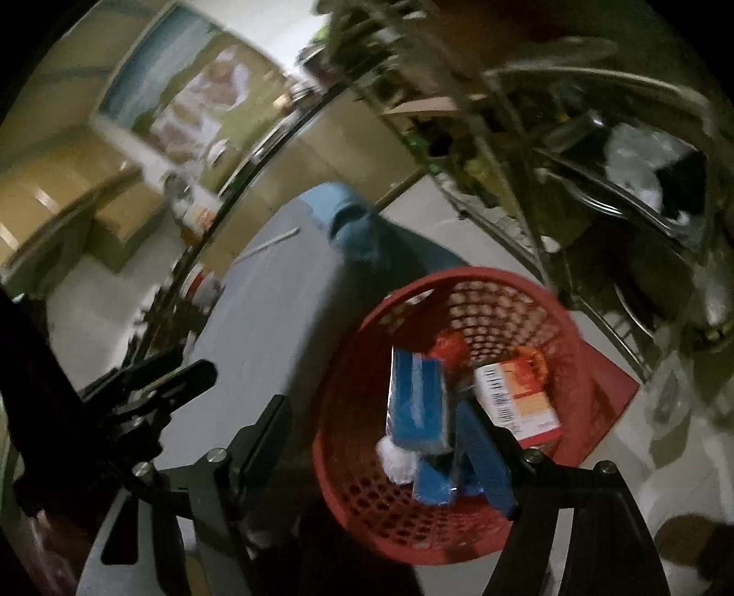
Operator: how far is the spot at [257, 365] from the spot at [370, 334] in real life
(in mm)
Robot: Straight line: 136 mm.
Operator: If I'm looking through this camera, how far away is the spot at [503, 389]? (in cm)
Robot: Around 19.1 cm.
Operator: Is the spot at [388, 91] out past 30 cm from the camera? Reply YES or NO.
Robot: YES
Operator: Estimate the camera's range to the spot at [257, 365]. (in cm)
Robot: Looks like 30.4 cm.
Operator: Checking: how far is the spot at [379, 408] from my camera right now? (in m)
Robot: It's about 0.296 m away.
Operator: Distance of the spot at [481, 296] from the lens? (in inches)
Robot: Around 9.4 in.
